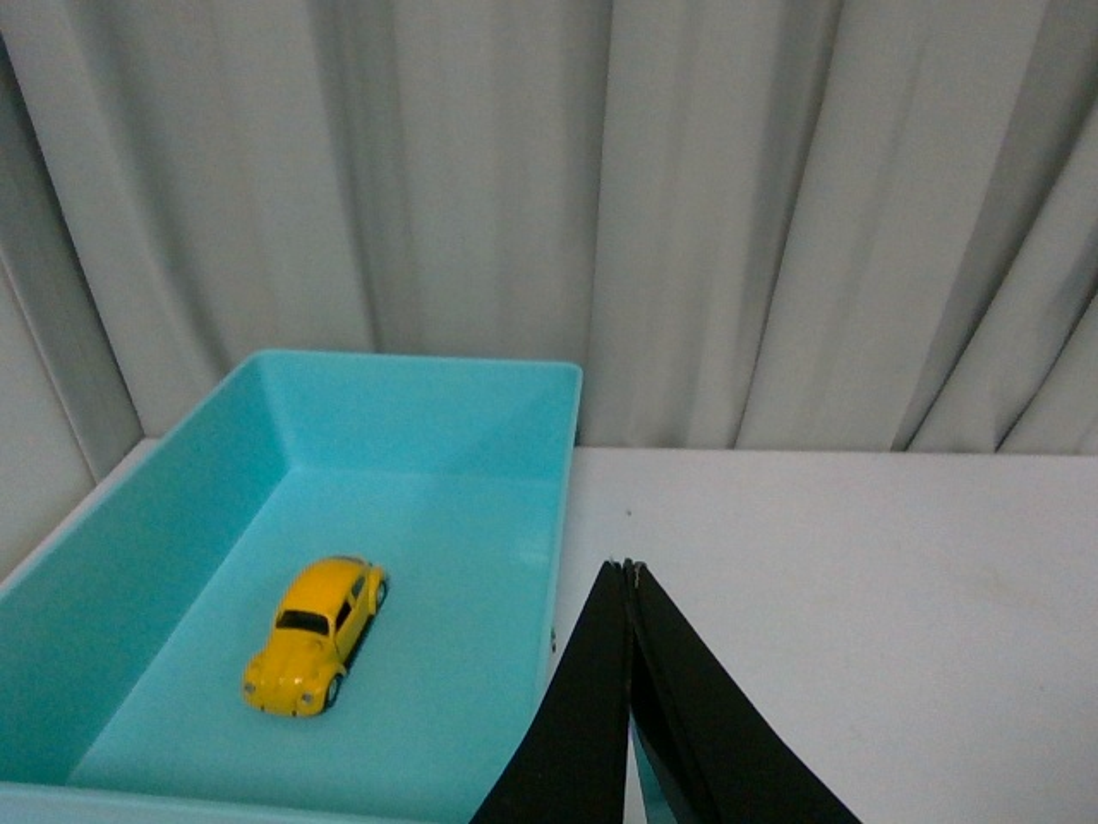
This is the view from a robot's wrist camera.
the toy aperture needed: 1.8 inches.
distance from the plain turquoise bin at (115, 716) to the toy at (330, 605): 4.8 inches.
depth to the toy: 14.5 inches.
